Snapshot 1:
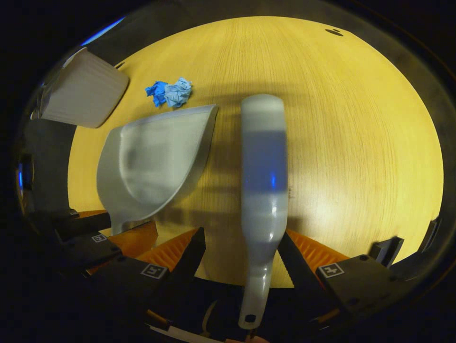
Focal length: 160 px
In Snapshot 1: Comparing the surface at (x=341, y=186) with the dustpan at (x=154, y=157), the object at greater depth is the dustpan at (x=154, y=157).
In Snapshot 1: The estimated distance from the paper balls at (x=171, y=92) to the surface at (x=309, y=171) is 0.209 meters.
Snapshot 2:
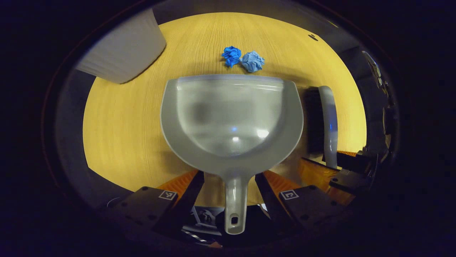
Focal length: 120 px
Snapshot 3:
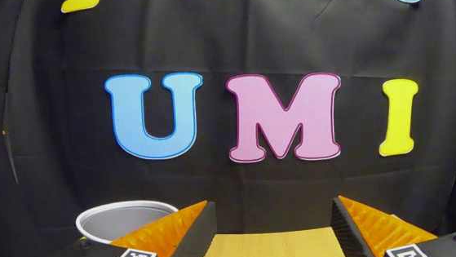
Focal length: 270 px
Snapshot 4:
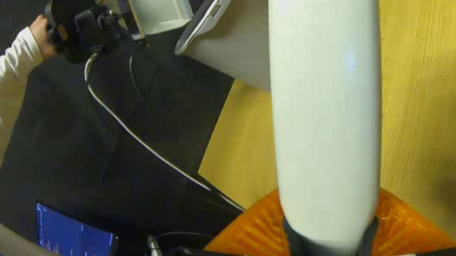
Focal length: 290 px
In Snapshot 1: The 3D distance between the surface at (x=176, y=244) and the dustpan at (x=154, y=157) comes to 0.149 meters.
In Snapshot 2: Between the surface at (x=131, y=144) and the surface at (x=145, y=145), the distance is 0.044 meters.
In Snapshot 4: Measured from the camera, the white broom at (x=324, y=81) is 0.079 meters away.
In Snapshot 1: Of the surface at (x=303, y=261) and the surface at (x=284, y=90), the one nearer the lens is the surface at (x=303, y=261).
